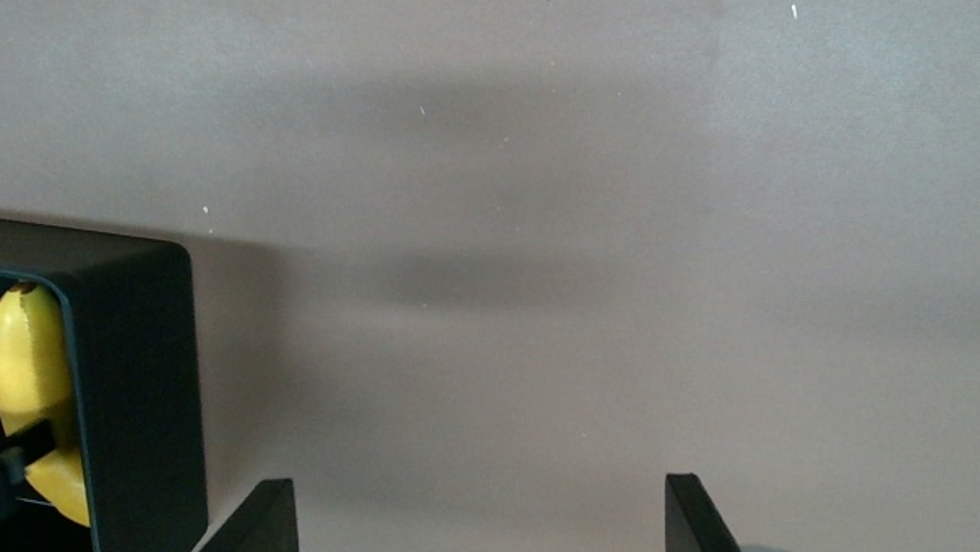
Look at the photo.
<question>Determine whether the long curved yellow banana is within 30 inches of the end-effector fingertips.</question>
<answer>Yep.</answer>
